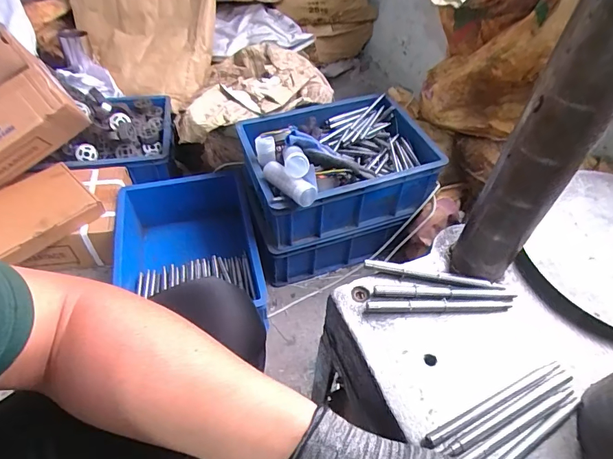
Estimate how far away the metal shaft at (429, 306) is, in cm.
45.7
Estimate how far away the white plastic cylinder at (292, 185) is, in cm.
78.9
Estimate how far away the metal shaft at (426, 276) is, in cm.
48.0
